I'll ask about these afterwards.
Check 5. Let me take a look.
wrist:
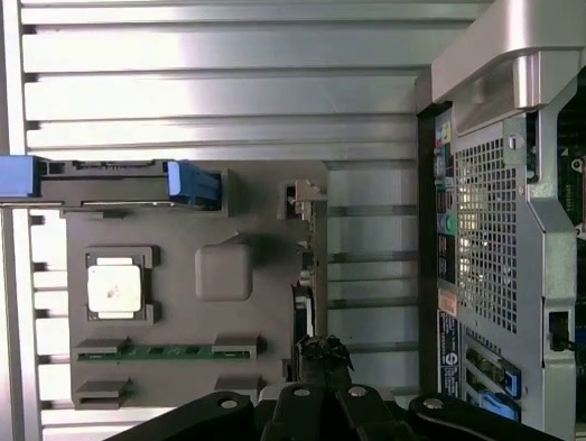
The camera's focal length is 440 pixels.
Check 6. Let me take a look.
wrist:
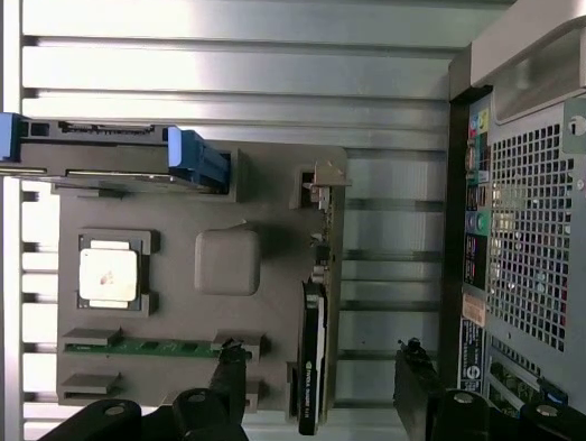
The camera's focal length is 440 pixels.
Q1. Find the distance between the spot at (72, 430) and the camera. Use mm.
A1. 87 millimeters

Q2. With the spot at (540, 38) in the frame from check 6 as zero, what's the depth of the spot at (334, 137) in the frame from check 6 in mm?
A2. 139 millimeters

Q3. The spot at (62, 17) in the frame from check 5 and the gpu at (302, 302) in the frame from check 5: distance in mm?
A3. 313 millimeters

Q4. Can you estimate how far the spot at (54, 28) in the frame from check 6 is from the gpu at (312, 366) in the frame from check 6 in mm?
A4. 319 millimeters

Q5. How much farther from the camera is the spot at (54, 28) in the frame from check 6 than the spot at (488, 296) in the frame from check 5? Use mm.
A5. 72 millimeters

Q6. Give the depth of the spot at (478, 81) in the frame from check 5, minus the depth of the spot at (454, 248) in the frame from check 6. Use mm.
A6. -68 millimeters

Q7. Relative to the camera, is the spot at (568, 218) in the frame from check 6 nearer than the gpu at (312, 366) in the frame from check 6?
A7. yes

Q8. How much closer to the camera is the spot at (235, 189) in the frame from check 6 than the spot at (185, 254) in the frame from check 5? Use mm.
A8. 70 millimeters

